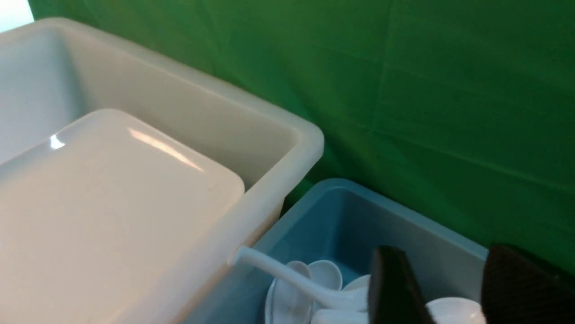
Is the spot at pixel column 62, row 299 more in the foreground than the spot at pixel column 75, row 107?
Answer: yes
please estimate depth for the spot at pixel column 199, row 118
Give it in millimeters. Digits only.
Answer: 421
What's the camera depth reading for the spot at pixel column 246, row 66? Give it in millimeters. Digits only.
Answer: 386
Guess how far the spot at pixel column 147, row 238 is from the lens. Give it in millimeters. Digits only.
Answer: 361
